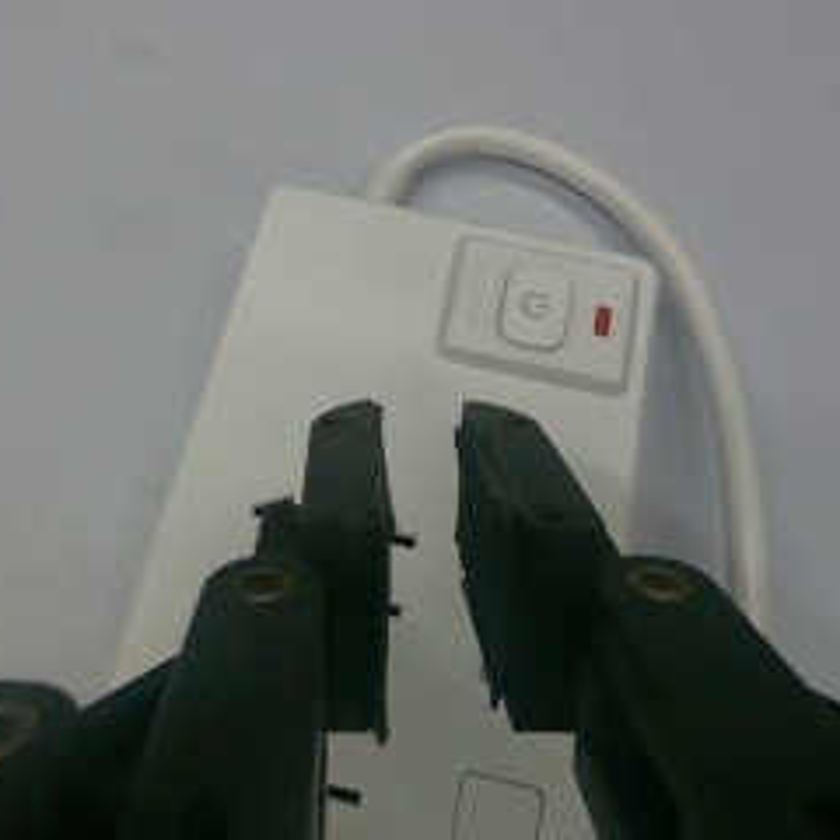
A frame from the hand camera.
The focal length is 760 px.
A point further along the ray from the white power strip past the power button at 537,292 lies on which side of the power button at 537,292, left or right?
Right

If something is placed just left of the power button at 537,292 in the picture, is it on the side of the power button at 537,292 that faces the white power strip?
Yes

